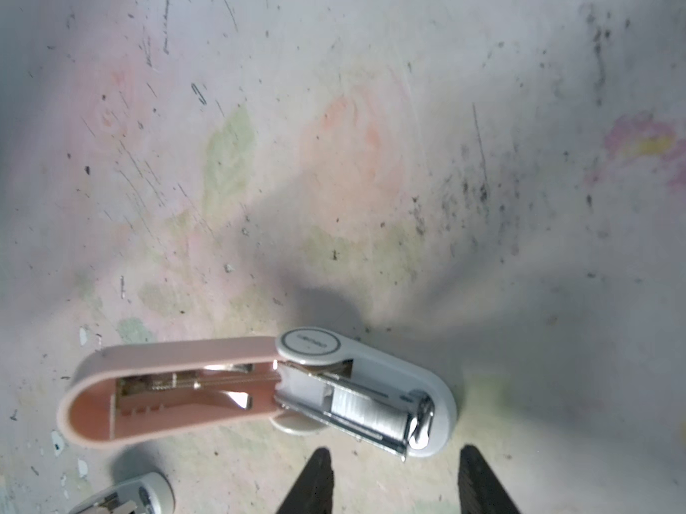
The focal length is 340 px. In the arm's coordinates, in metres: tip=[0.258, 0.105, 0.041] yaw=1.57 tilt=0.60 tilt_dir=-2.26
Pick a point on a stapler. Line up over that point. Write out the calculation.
Stapler: at (308, 379)
Where the gripper would land: (403, 443)
Error right in the picture: about -0.028 m
Error up in the picture: about 0.017 m
Picture right, in the arm's axes = (cos(yaw), sin(yaw)) = (cos(1.57), sin(1.57)) = (0.001, 1.000)
Picture up, in the arm's axes = (-sin(yaw), cos(yaw)) = (-1.000, 0.001)
Move = error right * picture right + error up * picture up = -0.028 * (0.001, 1.000) + 0.017 * (-1.000, 0.001) = (-0.017, -0.028) m
Goal = tip + move = (0.258, 0.105) + (-0.017, -0.028) = (0.241, 0.077) m
Length of the move = sqrt((-0.017)^2 + (-0.028)^2) = 0.033 m
Already lined up (within 0.02 m)? 0.033 >= 0.02, so no
